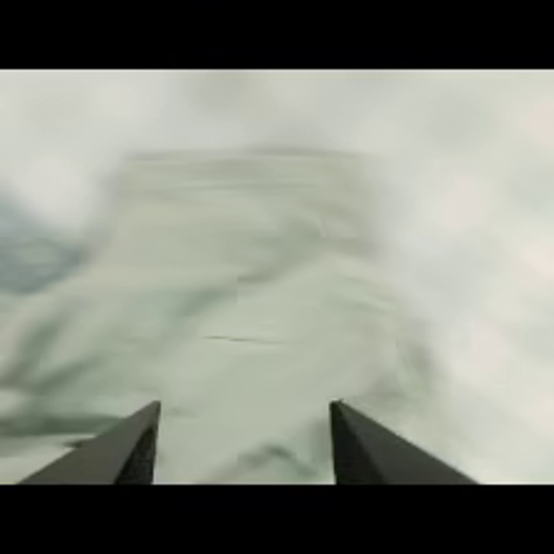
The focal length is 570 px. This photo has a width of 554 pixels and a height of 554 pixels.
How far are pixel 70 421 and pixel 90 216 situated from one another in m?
0.141

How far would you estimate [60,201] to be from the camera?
395 mm

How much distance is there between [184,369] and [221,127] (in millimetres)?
171

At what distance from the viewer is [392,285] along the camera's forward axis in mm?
387

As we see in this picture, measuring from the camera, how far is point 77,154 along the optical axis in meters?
0.398

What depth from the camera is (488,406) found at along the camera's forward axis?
15.04 inches

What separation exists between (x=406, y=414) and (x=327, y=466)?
6.4 cm

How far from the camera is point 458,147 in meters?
0.396

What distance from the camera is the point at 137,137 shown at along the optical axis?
39.8 centimetres

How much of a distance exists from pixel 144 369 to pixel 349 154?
206 mm

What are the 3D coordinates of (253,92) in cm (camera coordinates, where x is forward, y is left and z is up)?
(39.9, -0.9, 15.2)

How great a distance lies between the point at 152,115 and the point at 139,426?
289 millimetres

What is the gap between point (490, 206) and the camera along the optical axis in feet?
1.291

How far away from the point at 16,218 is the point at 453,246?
0.303 metres

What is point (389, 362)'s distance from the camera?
382mm

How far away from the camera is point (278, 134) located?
0.397 m

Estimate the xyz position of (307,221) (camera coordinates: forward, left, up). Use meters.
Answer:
(0.393, -0.047, 0.061)

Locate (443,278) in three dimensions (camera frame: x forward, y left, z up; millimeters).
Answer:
(389, -139, 21)
